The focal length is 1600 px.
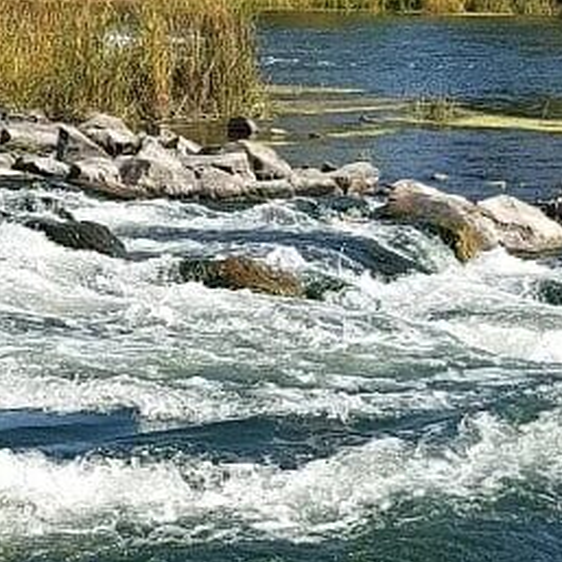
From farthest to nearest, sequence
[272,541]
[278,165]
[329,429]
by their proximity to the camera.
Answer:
1. [278,165]
2. [329,429]
3. [272,541]

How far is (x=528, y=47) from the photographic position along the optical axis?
48269 mm

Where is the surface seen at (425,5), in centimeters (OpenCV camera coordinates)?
(587, -1119, 6581)

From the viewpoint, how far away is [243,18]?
29358 mm

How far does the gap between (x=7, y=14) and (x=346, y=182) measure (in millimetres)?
8663

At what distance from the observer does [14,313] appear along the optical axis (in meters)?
13.8

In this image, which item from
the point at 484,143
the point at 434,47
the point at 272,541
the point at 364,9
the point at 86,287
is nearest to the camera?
the point at 272,541

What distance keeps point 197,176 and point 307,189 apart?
60.2 inches

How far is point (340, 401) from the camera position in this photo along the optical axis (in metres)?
11.2

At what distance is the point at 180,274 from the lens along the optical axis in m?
15.4

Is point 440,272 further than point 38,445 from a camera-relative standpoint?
Yes

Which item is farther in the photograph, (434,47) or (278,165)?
(434,47)

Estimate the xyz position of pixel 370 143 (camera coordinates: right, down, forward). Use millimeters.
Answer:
(1509, -2314, 27115)

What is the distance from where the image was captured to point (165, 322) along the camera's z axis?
1365 cm

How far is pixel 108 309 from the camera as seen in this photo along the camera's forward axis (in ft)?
46.2

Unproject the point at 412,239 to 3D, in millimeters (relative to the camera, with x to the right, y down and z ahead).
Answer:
(1434, -452, 17553)

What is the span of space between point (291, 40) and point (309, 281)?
34.7m

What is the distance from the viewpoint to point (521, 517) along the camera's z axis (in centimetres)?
904

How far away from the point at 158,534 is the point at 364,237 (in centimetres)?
924

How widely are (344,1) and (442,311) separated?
53.2 metres

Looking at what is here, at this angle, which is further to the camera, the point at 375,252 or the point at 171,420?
the point at 375,252

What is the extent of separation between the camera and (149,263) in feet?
51.9

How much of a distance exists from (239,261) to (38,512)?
21.8 feet
